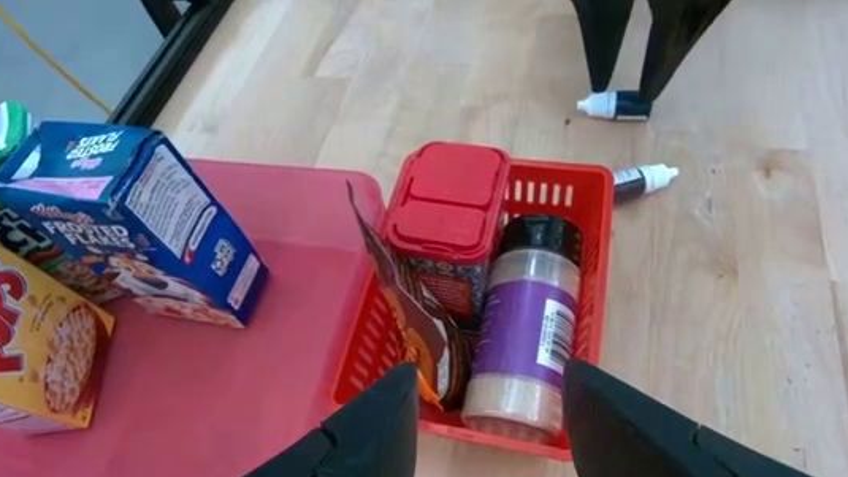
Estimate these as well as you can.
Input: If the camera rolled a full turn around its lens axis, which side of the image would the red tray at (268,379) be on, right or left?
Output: Left
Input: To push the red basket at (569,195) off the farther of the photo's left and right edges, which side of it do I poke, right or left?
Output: Right
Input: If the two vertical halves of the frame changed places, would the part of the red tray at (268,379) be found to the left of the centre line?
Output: No
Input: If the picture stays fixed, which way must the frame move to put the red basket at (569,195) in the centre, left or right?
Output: Right
